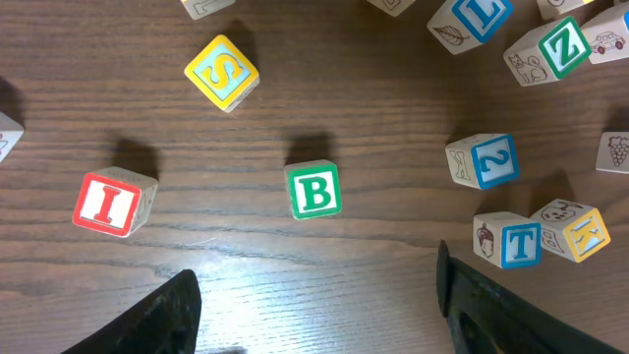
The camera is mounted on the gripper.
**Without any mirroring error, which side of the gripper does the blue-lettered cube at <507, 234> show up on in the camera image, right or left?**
right

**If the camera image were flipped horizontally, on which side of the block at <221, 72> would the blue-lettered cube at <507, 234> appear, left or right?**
left

